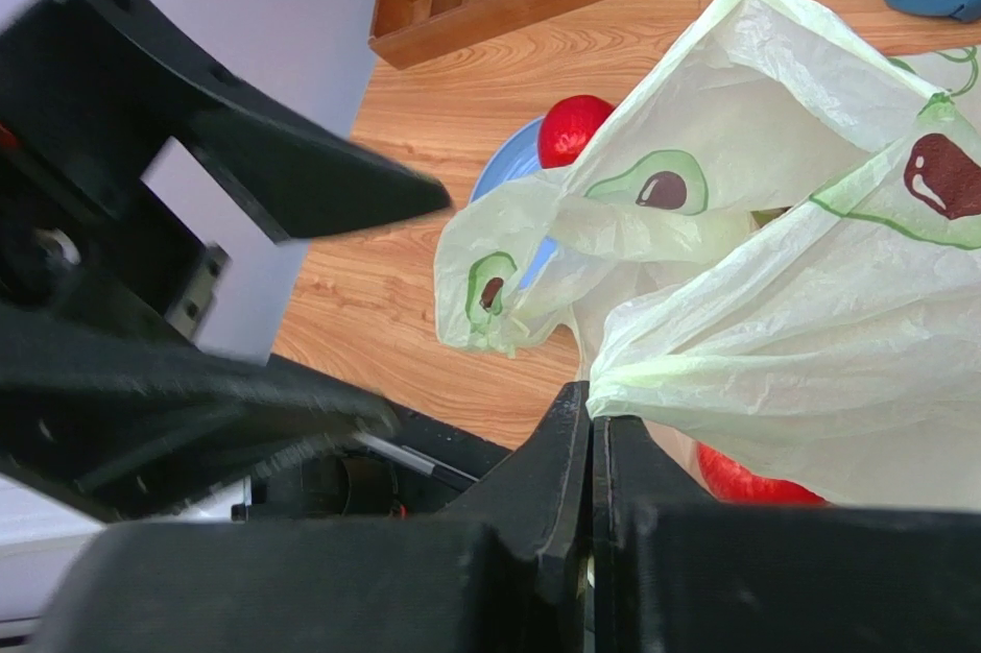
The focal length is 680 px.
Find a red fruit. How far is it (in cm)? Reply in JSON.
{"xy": [574, 118], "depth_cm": 52.2}
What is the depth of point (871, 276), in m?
0.123
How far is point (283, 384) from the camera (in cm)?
16.9
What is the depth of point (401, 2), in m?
0.756
